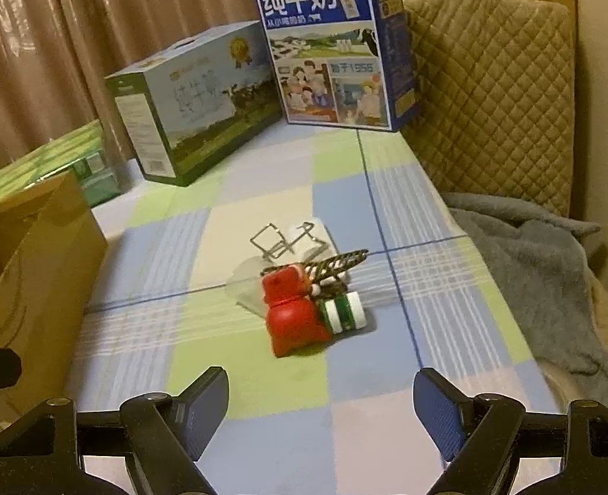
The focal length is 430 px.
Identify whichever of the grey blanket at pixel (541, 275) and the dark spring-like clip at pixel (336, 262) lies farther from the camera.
grey blanket
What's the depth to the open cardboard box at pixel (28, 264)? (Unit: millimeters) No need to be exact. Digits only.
389
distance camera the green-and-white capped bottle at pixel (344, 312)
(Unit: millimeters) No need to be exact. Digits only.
367
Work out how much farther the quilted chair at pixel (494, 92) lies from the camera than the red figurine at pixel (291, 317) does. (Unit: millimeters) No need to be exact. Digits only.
384
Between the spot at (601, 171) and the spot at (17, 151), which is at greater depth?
spot at (17, 151)
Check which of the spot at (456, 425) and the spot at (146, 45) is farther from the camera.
spot at (146, 45)
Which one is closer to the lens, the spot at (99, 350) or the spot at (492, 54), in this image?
spot at (99, 350)
